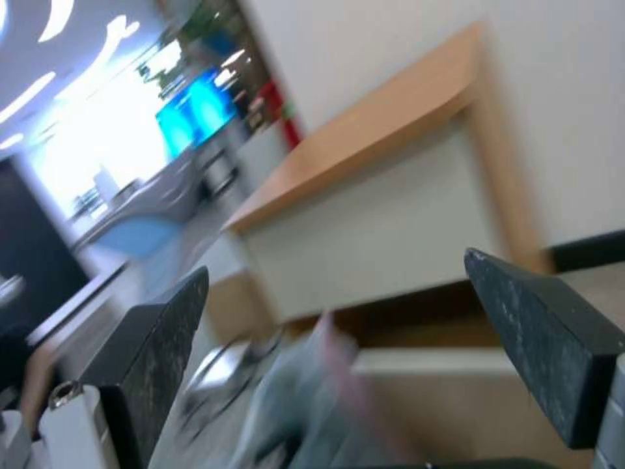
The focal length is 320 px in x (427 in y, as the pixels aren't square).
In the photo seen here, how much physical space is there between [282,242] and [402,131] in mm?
244

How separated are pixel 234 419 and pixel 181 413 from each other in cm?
31.3

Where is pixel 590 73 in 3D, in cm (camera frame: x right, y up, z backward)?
(46.4, 20.4, -53.1)

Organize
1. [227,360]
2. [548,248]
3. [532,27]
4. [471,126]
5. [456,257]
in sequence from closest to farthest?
1. [471,126]
2. [456,257]
3. [532,27]
4. [548,248]
5. [227,360]

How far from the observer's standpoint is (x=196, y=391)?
1135 millimetres

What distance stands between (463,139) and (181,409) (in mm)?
1194

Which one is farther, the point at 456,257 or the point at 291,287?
the point at 291,287

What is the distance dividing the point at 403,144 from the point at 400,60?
376 mm

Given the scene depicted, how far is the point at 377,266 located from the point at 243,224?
0.21 metres

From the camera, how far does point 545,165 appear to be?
2.014 feet

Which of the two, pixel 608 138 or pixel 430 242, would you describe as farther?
pixel 608 138

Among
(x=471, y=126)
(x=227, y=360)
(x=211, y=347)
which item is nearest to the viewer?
(x=471, y=126)

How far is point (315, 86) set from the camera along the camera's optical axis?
73.7cm

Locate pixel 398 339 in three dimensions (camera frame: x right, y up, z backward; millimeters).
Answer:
(186, -172, -704)

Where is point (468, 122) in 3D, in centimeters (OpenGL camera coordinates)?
(15.0, 8.2, -30.8)

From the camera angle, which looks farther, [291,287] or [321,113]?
[321,113]

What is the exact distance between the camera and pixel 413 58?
62.7 centimetres

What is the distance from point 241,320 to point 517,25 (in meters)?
1.04

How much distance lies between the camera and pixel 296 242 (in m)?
0.49

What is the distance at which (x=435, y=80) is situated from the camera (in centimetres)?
39.3

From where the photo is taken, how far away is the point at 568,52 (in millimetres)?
530

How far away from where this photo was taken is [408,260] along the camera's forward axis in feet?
1.38

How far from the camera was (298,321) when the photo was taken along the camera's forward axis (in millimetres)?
599
